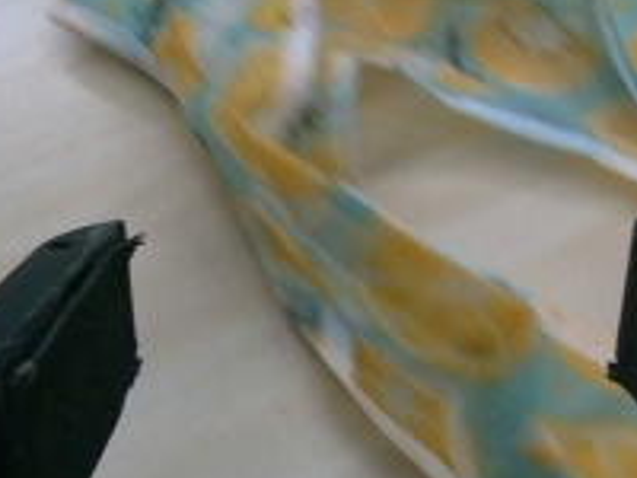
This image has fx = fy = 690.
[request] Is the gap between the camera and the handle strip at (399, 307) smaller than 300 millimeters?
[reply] Yes.
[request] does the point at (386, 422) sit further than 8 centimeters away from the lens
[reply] Yes.
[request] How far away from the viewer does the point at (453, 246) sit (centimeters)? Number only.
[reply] 20.3
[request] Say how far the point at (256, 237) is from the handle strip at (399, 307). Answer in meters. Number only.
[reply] 0.047
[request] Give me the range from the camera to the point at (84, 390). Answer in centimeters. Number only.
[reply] 8.1
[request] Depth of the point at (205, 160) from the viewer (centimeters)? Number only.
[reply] 21.8
